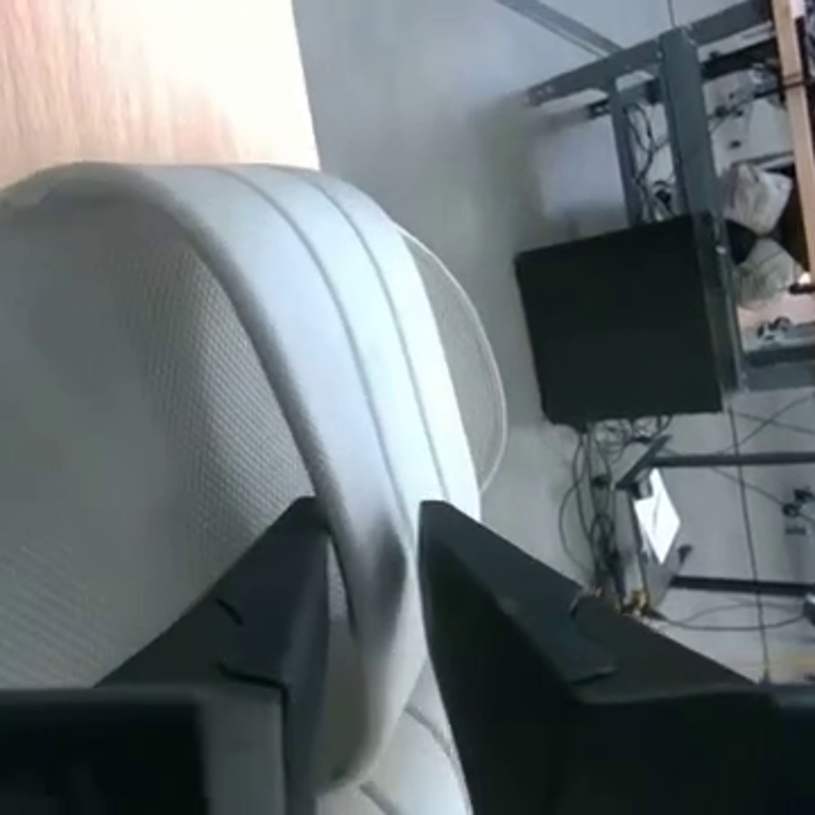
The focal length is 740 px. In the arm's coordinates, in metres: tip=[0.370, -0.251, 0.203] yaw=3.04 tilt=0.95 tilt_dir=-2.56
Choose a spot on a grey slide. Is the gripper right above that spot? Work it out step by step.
Grey slide: pixel (379, 487)
Going straight down, the gripper lands at: (235, 528)
Gap right in the picture ~ -0.007 m, after correcting for the viewing angle (in raw pixels, the point is right of the landing spot)
Gap up in the picture ~ 0.005 m
Picture right, in the arm's axes = (cos(yaw), sin(yaw)) = (cos(3.04), sin(3.04)) = (-0.995, 0.101)
Picture up, in the arm's axes = (-sin(yaw), cos(yaw)) = (-0.101, -0.995)
Move = gap right * picture right + gap up * picture up = -0.007 * (-0.995, 0.101) + 0.005 * (-0.101, -0.995) = (0.006, -0.006) m
Target = tip + move = (0.370, -0.251) + (0.006, -0.006) = (0.376, -0.257) m
Distance to move = sqrt(0.006**2 + (-0.006)**2) = 0.008 m
Lined up (within 0.02 m)? 0.008 < 0.02, so yes
